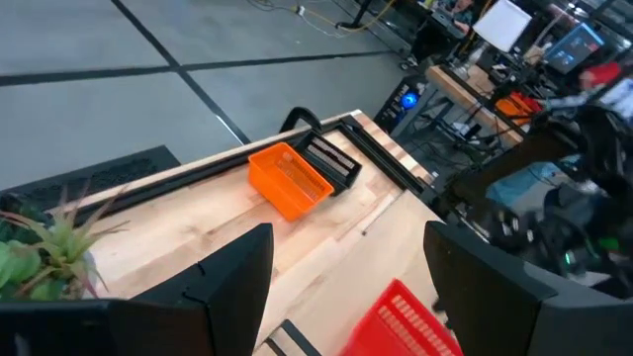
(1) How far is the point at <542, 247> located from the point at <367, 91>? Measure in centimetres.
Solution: 330.0 cm.
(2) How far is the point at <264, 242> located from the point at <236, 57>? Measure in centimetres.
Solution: 283.0 cm.
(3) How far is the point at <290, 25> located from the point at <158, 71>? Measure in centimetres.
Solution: 206.1 cm.
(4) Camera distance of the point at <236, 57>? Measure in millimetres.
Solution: 2638 mm.
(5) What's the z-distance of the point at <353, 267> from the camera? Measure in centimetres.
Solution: 43.0 cm.
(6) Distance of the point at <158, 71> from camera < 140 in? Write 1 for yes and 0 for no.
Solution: 1
